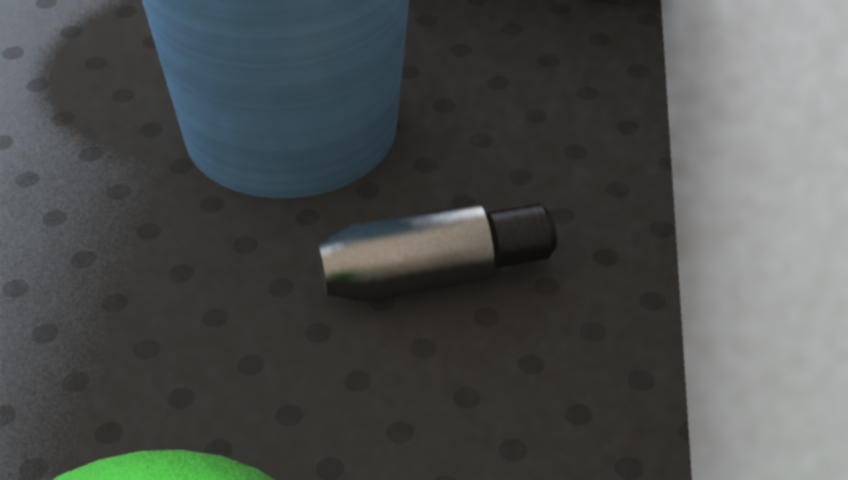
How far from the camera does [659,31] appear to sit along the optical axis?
14.45 inches

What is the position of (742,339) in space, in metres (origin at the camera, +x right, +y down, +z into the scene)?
(0.046, 0.014, 0.218)

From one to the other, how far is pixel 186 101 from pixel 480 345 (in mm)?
80

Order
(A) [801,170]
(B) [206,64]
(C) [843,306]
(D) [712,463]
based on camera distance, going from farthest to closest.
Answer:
(B) [206,64] → (D) [712,463] → (A) [801,170] → (C) [843,306]

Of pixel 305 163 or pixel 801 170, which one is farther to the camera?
pixel 305 163

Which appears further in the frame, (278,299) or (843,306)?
(278,299)

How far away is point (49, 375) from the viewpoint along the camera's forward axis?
0.953ft

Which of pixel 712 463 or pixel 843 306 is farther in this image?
pixel 712 463

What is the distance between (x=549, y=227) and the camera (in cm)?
30.1

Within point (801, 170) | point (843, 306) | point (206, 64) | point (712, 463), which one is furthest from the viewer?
point (206, 64)

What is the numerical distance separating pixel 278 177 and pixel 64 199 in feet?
0.155

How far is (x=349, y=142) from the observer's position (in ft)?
1.047

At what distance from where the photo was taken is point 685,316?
29.2cm

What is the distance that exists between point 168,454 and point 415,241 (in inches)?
3.84

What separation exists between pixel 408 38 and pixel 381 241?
0.287 ft

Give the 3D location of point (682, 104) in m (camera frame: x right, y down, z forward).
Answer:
(0.054, -0.028, 0.315)

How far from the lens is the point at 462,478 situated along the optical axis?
272 millimetres

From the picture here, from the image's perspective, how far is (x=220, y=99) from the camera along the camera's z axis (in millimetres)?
306

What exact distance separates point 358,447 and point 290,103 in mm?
72

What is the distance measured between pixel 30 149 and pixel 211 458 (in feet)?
0.494

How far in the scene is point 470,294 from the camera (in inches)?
11.99

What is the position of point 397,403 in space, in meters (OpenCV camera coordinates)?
(-0.005, 0.031, 0.284)

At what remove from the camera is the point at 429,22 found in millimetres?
371
